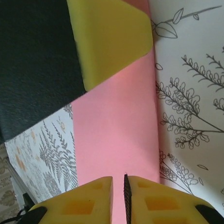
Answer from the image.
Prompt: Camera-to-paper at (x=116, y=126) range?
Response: 119mm.

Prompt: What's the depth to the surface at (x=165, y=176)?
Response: 106mm.

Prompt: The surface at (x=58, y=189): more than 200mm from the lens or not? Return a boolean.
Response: True

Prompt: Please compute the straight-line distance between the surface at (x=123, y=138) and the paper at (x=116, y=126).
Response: 9mm.

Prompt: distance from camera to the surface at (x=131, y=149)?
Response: 112mm.

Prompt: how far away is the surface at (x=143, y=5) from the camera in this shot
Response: 87mm.

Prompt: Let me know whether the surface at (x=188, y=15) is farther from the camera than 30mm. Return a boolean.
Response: True

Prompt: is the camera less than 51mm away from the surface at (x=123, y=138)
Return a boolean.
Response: False

